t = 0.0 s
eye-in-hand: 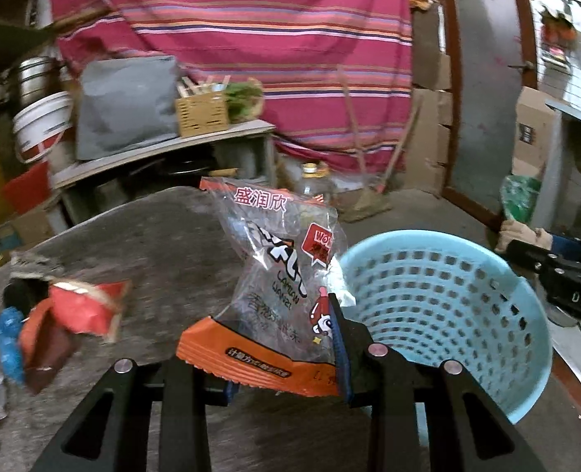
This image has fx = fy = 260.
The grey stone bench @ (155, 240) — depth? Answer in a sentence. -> Along the camera's viewing axis, the grey stone bench @ (155, 240) is 322 mm out.
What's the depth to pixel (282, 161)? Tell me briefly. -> Measured from the camera, pixel (282, 161) is 1166 mm away.
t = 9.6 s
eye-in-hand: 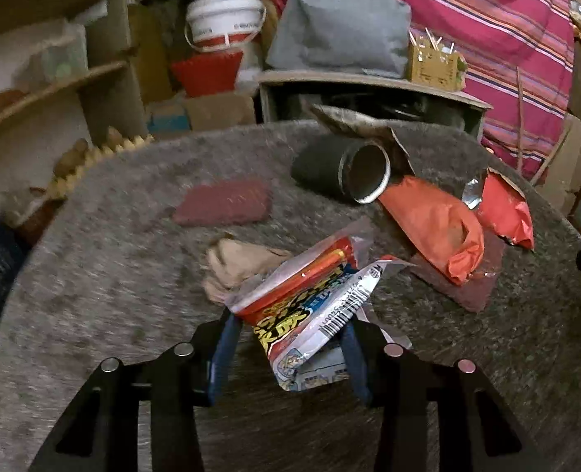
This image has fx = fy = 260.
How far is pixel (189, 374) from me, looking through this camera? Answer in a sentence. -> From the viewpoint of this photo, pixel (189, 374) is 66 mm away.
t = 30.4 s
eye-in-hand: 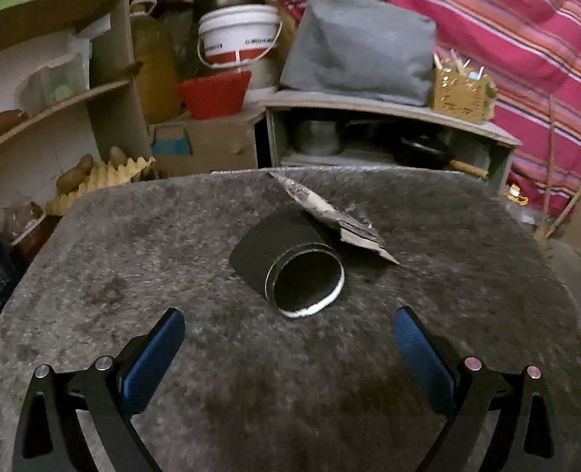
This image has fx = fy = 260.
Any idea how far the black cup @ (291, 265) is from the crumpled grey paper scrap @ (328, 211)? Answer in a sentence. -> The black cup @ (291, 265) and the crumpled grey paper scrap @ (328, 211) are 44 mm apart.
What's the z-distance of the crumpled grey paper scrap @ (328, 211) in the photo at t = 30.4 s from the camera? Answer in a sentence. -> The crumpled grey paper scrap @ (328, 211) in the photo at t = 30.4 s appears at a camera distance of 169 mm.
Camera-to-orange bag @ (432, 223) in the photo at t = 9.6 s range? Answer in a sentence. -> The camera is separated from the orange bag @ (432, 223) in the photo at t = 9.6 s by 164 mm.
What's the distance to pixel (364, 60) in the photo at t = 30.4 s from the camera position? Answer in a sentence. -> Pixel (364, 60) in the photo at t = 30.4 s appears at a camera distance of 578 mm.
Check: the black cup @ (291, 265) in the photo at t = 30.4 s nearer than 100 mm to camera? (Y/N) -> N.
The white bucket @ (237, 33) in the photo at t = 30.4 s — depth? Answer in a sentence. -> The white bucket @ (237, 33) in the photo at t = 30.4 s is at a depth of 634 mm.
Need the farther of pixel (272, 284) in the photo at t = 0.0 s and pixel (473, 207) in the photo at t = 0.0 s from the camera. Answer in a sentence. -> From the camera's viewpoint, the farther of pixel (272, 284) in the photo at t = 0.0 s and pixel (473, 207) in the photo at t = 0.0 s is pixel (473, 207) in the photo at t = 0.0 s.
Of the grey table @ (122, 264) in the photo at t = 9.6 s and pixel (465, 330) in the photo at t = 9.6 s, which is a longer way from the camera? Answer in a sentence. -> Comparing the grey table @ (122, 264) in the photo at t = 9.6 s with pixel (465, 330) in the photo at t = 9.6 s, the object at greater depth is the grey table @ (122, 264) in the photo at t = 9.6 s.
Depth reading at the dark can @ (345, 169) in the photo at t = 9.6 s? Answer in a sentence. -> The camera sees the dark can @ (345, 169) in the photo at t = 9.6 s at a depth of 205 mm.
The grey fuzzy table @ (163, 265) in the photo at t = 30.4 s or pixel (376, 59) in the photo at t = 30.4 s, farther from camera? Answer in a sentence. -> Between the grey fuzzy table @ (163, 265) in the photo at t = 30.4 s and pixel (376, 59) in the photo at t = 30.4 s, the object deeper in the scene is pixel (376, 59) in the photo at t = 30.4 s.
